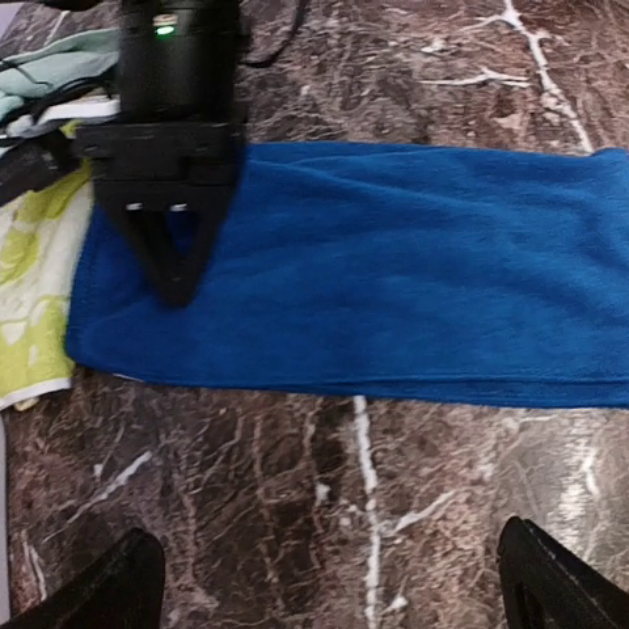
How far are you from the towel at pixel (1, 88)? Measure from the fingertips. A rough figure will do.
0.40 m away.

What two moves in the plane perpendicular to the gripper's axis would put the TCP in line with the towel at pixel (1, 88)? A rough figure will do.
It's 0.26 m left and 0.15 m up in the gripper's frame.

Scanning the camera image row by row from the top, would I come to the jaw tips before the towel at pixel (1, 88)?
No.

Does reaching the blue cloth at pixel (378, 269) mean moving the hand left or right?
From what I can see, right.

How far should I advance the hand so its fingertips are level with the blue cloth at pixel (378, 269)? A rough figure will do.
Around 0.15 m forward.

